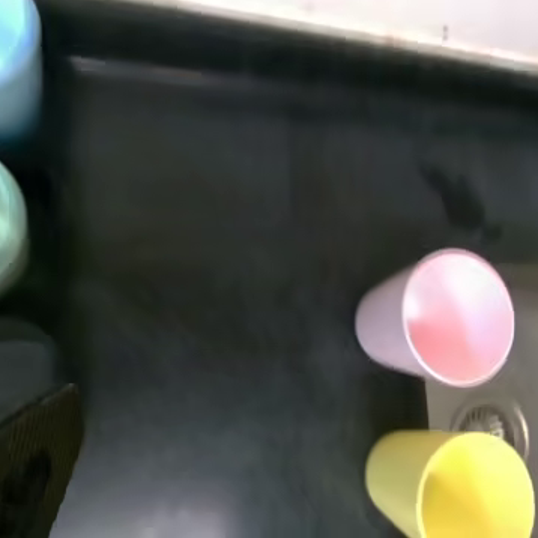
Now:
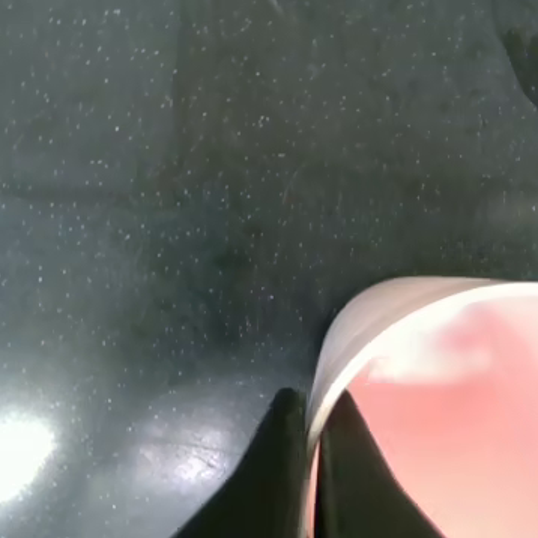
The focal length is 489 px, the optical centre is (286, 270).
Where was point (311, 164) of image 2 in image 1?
[348, 223]
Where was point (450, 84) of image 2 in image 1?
[398, 188]
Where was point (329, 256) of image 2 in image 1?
[361, 261]
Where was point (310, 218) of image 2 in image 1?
[351, 246]
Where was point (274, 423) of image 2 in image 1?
on the gripper
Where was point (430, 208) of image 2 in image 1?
[399, 239]
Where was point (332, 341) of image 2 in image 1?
[369, 295]
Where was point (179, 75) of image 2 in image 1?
[294, 191]
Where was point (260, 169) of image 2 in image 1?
[329, 226]
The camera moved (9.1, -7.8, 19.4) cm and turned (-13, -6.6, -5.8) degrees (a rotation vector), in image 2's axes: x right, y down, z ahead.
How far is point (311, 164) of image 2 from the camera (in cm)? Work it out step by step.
In image 1: (348, 223)
Lens distortion: small
Corrected for the turn = (348, 223) rotated by (13, 6.6, 5.8) degrees = (422, 114)
Disparity in x = 422 - 311 = 111 px
Pixels from centre = 422 - 286 = 136 px
Depth = (focal length * move right - pixels from centre * move ahead) / disparity = (489 * 9.1 - 136 * 19.4) / 111 = (4449.9 - 2638.4) / 111 = 1811.5 / 111 = 16.3 cm
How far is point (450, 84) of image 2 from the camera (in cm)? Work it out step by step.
In image 1: (398, 188)
Lens distortion: small
Corrected for the turn = (398, 188) rotated by (13, 6.6, 5.8) degrees = (484, 78)
Disparity in x = 484 - 450 = 34 px
Pixels from centre = 484 - 286 = 198 px
Depth = (focal length * move right - pixels from centre * move ahead) / disparity = (489 * 9.1 - 198 * 19.4) / 34 = (4449.9 - 3841.2) / 34 = 608.7 / 34 = 17.9 cm
